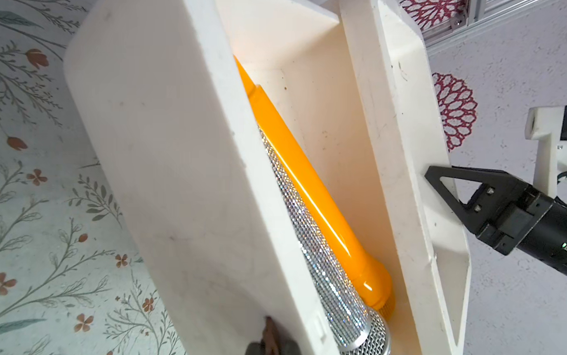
(1) Which one is more distant from the lens: the spot at pixel (431,338) or the spot at pixel (202,94)?
Solution: the spot at pixel (431,338)
(2) Give the depth of the spot at pixel (447,15) relative to the camera. Round it.
Solution: 0.65 meters
(3) I wonder if the spot at pixel (154,90) is further away from the camera than the spot at pixel (501,17).
Solution: nope
(4) At what distance from the camera does the spot at pixel (224,233) appear? Round it.
Solution: 0.10 meters
(5) does the spot at pixel (334,286) exceed 0.34 meters in distance from the camera
Solution: nope
(6) I want to know how far the spot at pixel (202,94) is from the spot at pixel (224,233). Round it.
Solution: 0.04 meters
